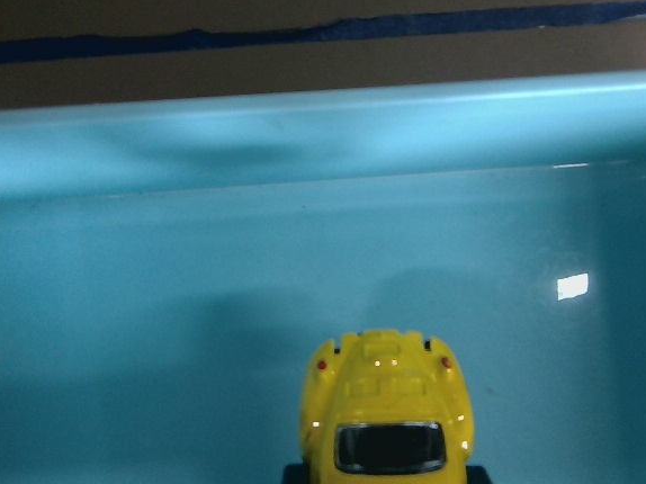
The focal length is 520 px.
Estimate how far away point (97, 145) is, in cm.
14.6
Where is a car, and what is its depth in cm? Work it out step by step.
Pixel: (386, 411)
Edges: (301, 406), (470, 406)
Apparent span = 470 − 301 = 169 px
Real span ≈ 4.5 cm
Distance = focal length × real span / apparent span = 520 × 4.5 / 169 = 13.8 cm
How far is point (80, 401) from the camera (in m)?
0.217
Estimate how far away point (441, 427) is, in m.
0.127
